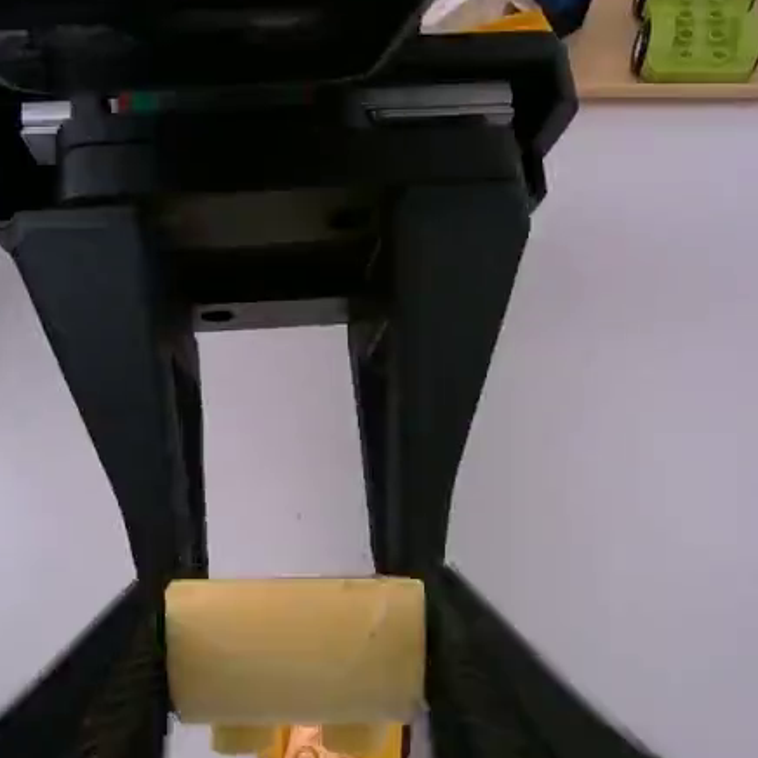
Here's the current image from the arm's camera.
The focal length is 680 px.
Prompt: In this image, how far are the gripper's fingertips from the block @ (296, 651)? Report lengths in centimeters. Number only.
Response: 1.3

